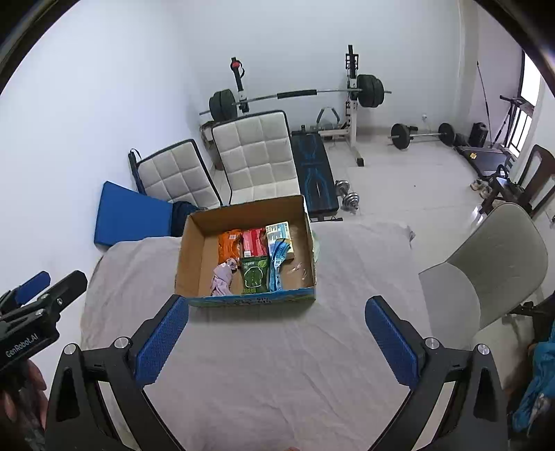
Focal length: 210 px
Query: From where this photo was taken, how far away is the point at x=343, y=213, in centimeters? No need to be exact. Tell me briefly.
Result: Approximately 150 cm.
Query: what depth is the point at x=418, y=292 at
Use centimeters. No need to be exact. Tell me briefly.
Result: Approximately 44 cm.
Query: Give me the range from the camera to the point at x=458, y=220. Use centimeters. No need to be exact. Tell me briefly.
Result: It's roughly 129 cm from the lens.
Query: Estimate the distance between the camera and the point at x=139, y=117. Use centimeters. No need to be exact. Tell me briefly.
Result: Roughly 97 cm.
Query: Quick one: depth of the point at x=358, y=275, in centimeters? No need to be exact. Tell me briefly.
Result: Approximately 50 cm.
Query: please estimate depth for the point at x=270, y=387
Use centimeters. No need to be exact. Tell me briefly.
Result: Depth: 37 cm.
